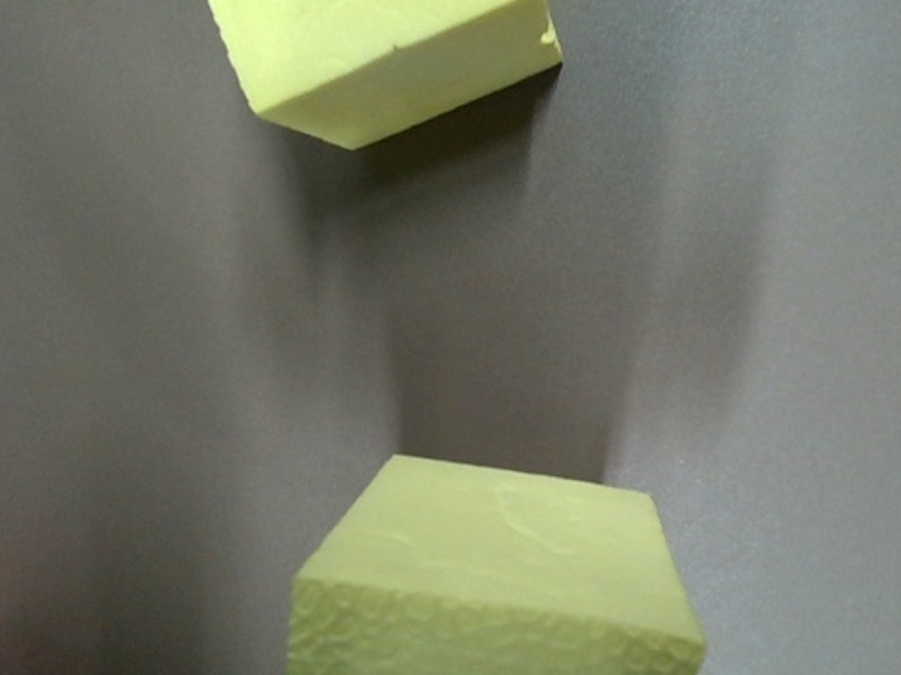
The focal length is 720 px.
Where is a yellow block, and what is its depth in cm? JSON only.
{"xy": [355, 46], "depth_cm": 13.8}
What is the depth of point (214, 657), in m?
0.239
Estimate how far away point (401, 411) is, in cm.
21.5
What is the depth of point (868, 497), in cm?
20.8
